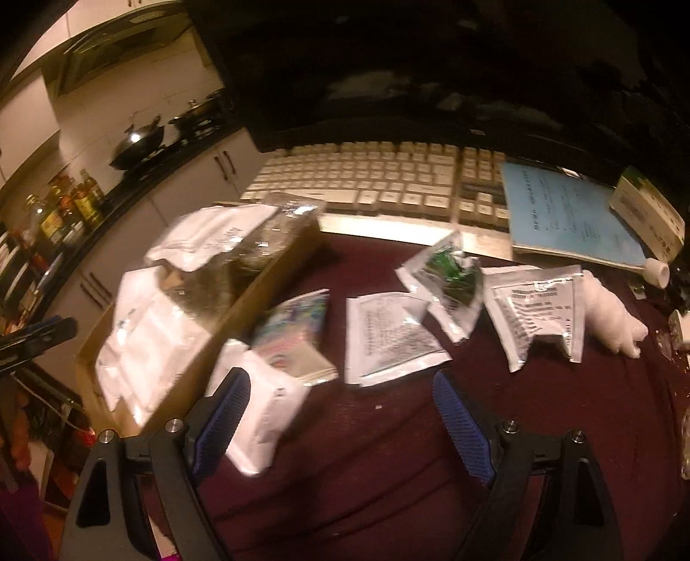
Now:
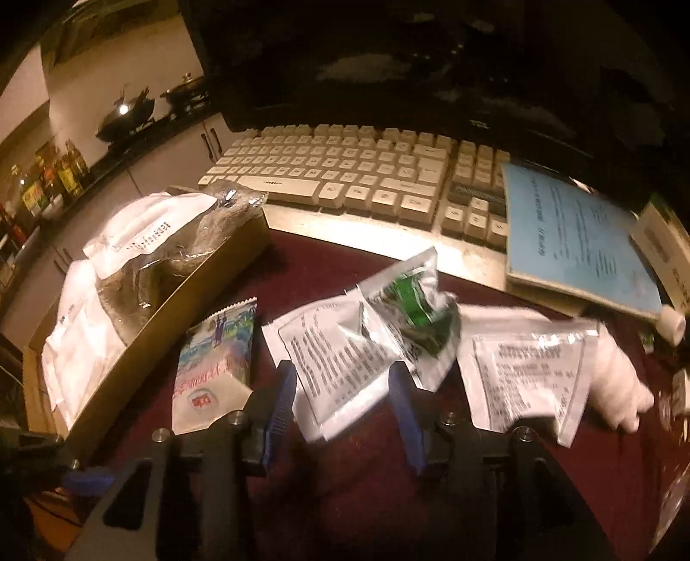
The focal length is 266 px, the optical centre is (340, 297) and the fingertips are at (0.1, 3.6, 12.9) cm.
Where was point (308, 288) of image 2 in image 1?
[363, 273]
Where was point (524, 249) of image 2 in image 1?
[523, 226]
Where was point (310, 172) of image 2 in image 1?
[347, 183]
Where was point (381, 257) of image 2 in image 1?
[415, 245]
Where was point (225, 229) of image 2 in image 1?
[293, 230]
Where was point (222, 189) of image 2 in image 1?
[280, 199]
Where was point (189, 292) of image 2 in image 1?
[265, 283]
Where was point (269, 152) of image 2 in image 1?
[304, 168]
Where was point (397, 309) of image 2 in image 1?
[436, 275]
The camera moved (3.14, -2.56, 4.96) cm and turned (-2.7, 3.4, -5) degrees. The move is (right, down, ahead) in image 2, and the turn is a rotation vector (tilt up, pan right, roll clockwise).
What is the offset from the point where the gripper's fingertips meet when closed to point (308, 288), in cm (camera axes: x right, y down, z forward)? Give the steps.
Same point in image 1: (363, 273)
Lens distortion: small
Without the rotation = (363, 273) rotated by (2.7, -3.4, 5) degrees = (350, 262)
Shift in x = 350 - 308 = 42 px
Pixels from centre = 350 - 340 = 10 px
Depth = (focal length × move right - pixels from centre × move ahead) / shift = (266 × 3.14 - 10 × 4.96) / 42 = (835.24 - 49.6) / 42 = 785.64 / 42 = 18.7 cm
Right of the camera = (x - centre x) × depth / focal length = (308 - 340) × 18.7 / 266 = -2.2 cm
Down from the camera = (y - centre y) × depth / focal length = (288 - 297) × 18.7 / 266 = -0.6 cm
From the fingertips = (right, down, depth) - fingertips = (-2.2, -0.6, 18.7) - (0.1, 3.6, 12.9) = (-2.3, -4.2, 5.8) cm
Between the fingers? no
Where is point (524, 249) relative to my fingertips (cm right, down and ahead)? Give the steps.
Same point in image 1: (523, 226)
Lens distortion: too large to triangulate
Depth by eye ≈ 14.8 cm
Right of the camera ≈ 12.6 cm
Down from the camera ≈ -3.3 cm
From the fingertips = (right, down, depth) - fingertips = (12.6, -3.3, 14.8) - (0.1, 3.6, 12.9) = (12.5, -6.9, 1.9) cm
Between the fingers? no
